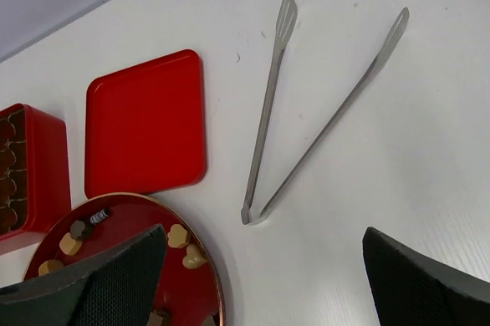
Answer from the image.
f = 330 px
Operator: What direction should the gripper shift laterally to get closer to the lid @ column 146, row 122?
Robot: left
Operator: What's the horizontal direction, as seen in this image, that the plate @ column 134, row 222 should be moved to line up with the gripper?
Robot: right
Operator: Assess: does a 9.7 inches forward motion of the gripper leave the fingertips short of the plate @ column 134, row 222? Answer yes or no.
Robot: no
Operator: In the direction the gripper is pointing, would moving 20 inches take the fingertips beyond the lid @ column 146, row 122? Answer yes or no.
Robot: yes
Operator: Ignoring horizontal offset, is the plate @ column 134, row 222 down or up from the lid @ column 146, row 122 in the frame?
Robot: down
